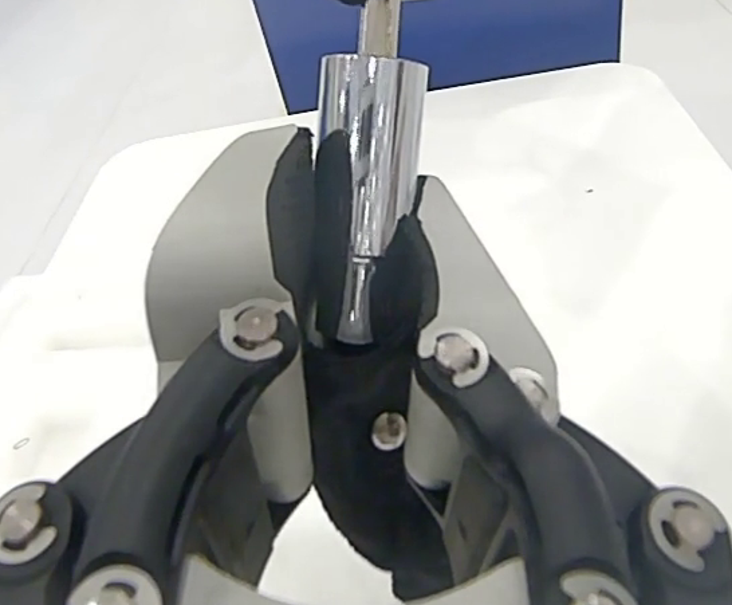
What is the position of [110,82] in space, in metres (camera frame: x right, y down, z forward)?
(-0.943, -0.800, 2.247)

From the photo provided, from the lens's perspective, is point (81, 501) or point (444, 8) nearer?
point (81, 501)

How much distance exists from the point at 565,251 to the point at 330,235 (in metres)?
0.406

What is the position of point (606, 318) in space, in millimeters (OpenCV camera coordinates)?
(160, 10, 433)

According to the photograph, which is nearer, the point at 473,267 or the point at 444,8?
the point at 473,267

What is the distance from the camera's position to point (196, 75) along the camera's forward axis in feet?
7.043

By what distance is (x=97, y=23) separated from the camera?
270.8 centimetres

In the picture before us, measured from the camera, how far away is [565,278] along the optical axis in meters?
0.464

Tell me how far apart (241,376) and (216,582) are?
0.023 meters

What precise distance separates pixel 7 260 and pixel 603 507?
182.1 cm

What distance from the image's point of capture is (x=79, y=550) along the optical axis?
7.8 centimetres

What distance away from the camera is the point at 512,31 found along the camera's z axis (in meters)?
0.680

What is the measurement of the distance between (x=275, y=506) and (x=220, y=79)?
2.201m

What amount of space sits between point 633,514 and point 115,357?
1.421ft

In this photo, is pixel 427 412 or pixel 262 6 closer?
pixel 427 412

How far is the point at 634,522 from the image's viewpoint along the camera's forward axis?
7.8 cm

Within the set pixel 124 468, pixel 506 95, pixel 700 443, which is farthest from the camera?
pixel 506 95

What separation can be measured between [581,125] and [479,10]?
0.619 feet

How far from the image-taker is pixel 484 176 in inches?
22.09

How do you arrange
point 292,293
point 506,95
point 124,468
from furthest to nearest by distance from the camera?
point 506,95
point 292,293
point 124,468

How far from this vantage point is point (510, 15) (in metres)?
0.667

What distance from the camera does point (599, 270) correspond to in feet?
1.518

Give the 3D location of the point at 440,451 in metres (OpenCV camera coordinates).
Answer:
(0.010, 0.019, 0.089)
